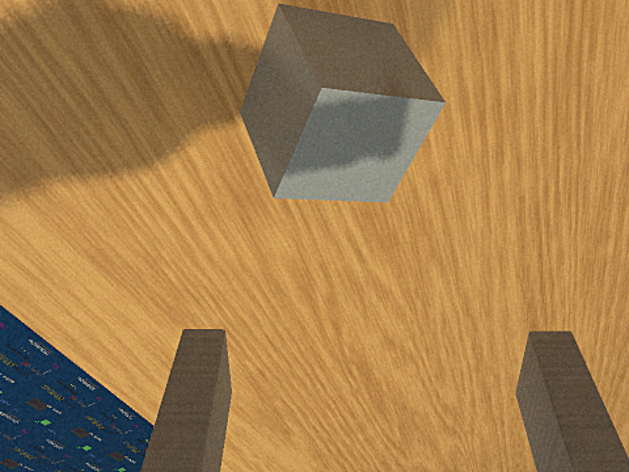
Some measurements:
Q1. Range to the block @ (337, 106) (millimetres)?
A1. I'd say 221 millimetres.

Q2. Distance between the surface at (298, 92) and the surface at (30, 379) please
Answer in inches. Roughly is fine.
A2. About 65 inches apart.

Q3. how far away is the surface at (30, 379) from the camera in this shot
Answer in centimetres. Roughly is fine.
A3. Roughly 170 centimetres.

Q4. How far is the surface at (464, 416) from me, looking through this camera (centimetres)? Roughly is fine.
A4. Its depth is about 58 centimetres.

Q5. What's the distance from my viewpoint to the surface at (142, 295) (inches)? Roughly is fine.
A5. Estimated at 13 inches.

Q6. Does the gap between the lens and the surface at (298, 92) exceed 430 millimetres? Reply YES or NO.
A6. NO.

